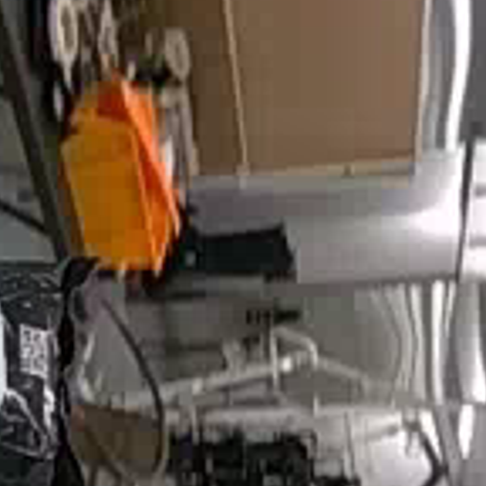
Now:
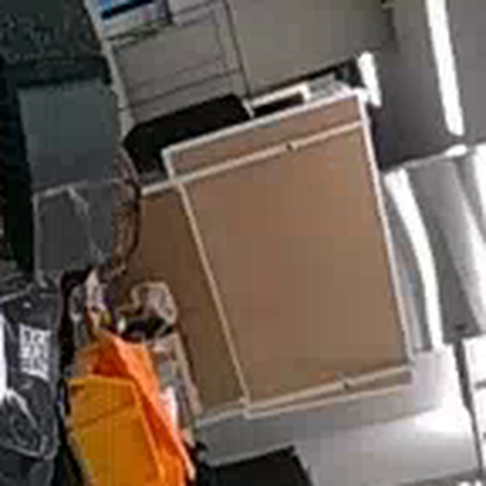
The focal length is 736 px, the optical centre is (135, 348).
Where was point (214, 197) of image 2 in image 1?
out of view
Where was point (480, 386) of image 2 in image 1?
[480, 193]
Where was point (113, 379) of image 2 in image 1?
[113, 124]
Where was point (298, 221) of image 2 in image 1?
out of view
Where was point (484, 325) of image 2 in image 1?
out of view
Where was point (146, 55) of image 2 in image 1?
out of view
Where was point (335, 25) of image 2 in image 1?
out of view
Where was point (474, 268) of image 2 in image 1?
out of view
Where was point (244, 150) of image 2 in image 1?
out of view
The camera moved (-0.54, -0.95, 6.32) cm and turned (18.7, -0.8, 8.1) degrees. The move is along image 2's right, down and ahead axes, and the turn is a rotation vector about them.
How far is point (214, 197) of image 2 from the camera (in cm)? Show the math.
Match in image 1: out of view, so can't triangulate
Depth by eye: about 341.2 cm
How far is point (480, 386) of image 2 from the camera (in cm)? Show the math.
Match in image 1: (480, 193)
Lens distortion: small
Corrected for the turn = (480, 193) rotated by (-18.7, 0.8, -8.1) degrees = (476, 388)
Parallax in x = 476 - 480 = -4 px, too small to triangulate
Depth by eye: about 449.8 cm
